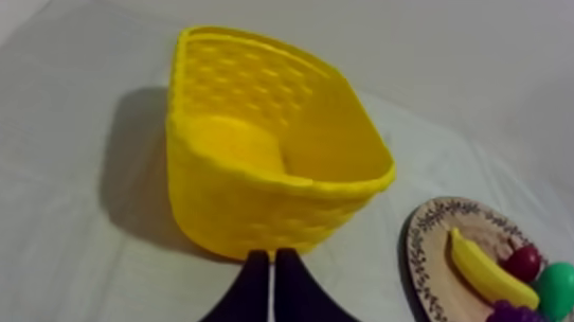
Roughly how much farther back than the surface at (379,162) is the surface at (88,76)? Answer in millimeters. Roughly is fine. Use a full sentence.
The surface at (88,76) sits deeper in the scene than the surface at (379,162), by 105 mm.

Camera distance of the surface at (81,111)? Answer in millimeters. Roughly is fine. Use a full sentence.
In camera coordinates, the surface at (81,111) has a depth of 410 mm.

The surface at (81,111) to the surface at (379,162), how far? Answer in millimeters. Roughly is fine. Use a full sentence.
From the surface at (81,111) to the surface at (379,162) it is 318 mm.

